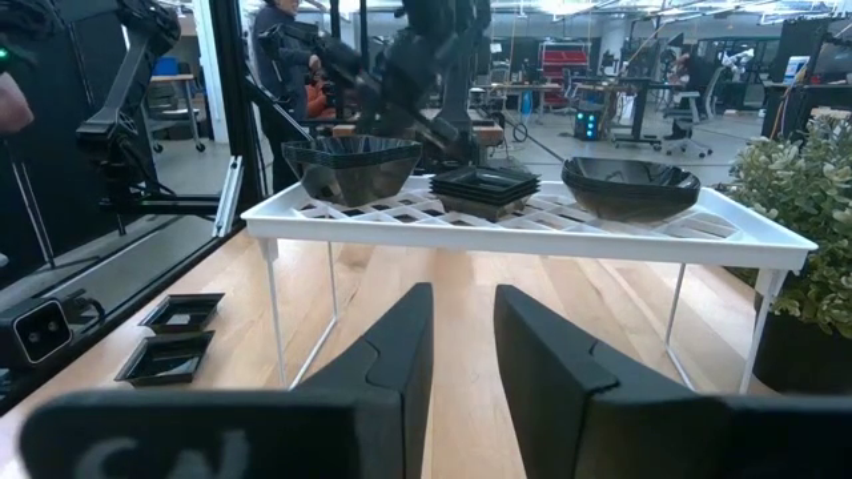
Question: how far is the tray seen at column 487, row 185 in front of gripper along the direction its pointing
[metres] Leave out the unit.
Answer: 0.235

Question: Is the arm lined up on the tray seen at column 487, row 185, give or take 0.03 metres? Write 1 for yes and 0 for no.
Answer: 0

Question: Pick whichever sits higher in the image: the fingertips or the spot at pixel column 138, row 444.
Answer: the fingertips

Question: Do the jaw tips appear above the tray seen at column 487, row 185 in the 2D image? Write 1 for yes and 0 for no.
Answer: 0

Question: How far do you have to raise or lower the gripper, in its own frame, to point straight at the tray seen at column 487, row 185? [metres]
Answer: down 0.022

